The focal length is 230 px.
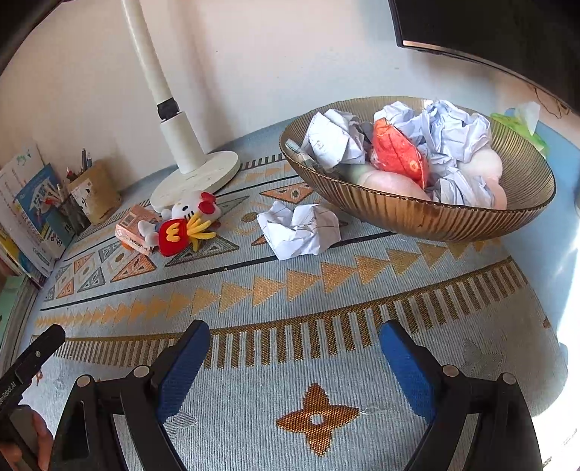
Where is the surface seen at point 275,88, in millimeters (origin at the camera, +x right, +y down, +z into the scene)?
(-26, -257, 346)

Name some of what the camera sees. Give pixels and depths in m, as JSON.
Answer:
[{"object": "gold bowl", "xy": [434, 218], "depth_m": 0.099}, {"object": "crumpled paper ball", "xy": [300, 229], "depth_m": 0.149}]

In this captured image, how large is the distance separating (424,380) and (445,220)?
7.6 cm

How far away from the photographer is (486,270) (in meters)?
0.13

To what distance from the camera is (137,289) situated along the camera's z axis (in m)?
0.20

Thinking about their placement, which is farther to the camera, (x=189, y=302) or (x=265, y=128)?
(x=265, y=128)

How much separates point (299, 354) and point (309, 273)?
6.2cm

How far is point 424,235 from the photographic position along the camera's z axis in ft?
0.40

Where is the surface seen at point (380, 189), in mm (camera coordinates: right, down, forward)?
(50, -27, 122)

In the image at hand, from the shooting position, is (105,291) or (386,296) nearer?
(386,296)

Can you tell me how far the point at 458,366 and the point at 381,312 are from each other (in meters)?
0.06

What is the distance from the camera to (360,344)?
0.12 metres

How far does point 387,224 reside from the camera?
5.14 inches

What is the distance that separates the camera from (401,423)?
81 millimetres

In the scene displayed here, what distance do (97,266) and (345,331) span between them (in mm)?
354

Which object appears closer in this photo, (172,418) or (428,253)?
(172,418)

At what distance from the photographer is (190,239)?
0.21 meters

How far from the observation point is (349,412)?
94 mm
